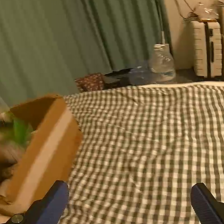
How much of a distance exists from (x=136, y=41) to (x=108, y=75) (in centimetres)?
55.6

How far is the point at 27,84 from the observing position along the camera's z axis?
1120 mm

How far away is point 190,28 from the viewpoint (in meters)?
1.475

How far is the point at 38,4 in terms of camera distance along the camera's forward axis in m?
1.159

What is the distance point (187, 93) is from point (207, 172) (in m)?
0.253

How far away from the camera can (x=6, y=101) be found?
96.5 centimetres

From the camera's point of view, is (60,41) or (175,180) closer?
(175,180)

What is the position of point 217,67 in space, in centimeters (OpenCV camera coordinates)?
(101.5, -47.8, 145.5)

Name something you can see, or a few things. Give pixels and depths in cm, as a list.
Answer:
- checked cover [187, 149]: 33.8 cm

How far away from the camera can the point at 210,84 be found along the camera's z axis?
0.467 m

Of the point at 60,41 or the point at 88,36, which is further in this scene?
the point at 88,36

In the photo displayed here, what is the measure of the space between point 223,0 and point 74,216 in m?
2.000

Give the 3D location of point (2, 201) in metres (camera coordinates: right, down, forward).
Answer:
(-0.183, 0.134, 0.213)

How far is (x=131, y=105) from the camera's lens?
0.513m

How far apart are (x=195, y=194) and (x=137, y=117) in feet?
1.245

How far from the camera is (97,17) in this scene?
1.900 m

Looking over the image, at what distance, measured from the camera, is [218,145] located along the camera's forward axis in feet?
1.043

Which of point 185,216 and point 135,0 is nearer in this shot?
point 185,216
